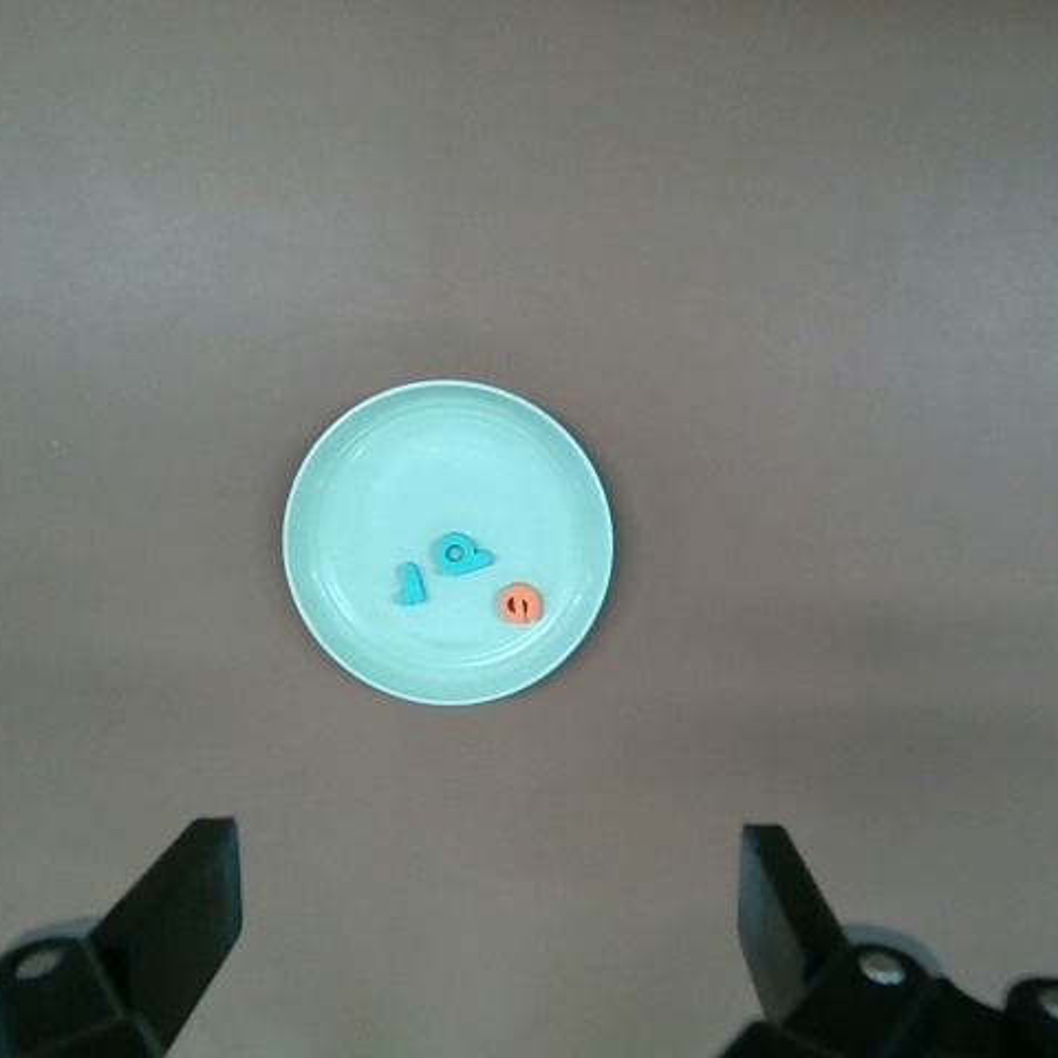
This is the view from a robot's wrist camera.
The blue plate @ column 433, row 461 has a depth from the camera of 523 millimetres.
The breadth of the blue plate @ column 433, row 461 is about 197 millimetres.
